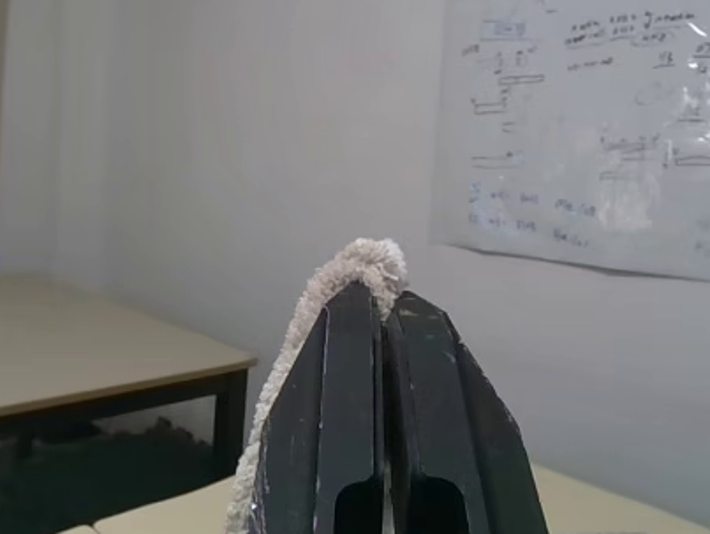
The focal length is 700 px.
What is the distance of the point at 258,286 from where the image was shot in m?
1.997

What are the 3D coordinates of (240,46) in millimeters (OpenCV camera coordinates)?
(-333, -641, 1976)

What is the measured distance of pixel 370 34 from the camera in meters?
1.674

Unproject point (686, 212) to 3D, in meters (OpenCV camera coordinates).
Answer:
(0.579, -0.096, 1.248)

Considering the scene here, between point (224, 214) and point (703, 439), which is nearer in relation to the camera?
point (703, 439)

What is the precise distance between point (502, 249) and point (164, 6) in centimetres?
143.1

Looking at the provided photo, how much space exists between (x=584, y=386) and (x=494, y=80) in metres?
0.652

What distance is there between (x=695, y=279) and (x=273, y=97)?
1.158 metres

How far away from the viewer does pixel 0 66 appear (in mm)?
2426

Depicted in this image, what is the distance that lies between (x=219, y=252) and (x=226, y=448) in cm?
58.5

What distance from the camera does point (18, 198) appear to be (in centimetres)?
252.6

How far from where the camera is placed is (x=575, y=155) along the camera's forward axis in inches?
54.16

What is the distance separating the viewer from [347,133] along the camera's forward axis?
1742mm

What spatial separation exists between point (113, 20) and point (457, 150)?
1533 millimetres

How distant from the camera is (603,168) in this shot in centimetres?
134.1

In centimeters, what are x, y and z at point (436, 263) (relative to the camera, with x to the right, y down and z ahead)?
(18.3, -0.9, 160.6)

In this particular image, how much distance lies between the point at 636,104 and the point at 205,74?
129.1 centimetres

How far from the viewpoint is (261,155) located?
195.1cm

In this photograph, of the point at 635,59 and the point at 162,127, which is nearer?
the point at 635,59

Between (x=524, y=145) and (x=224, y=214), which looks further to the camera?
(x=224, y=214)

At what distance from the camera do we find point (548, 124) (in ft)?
4.612
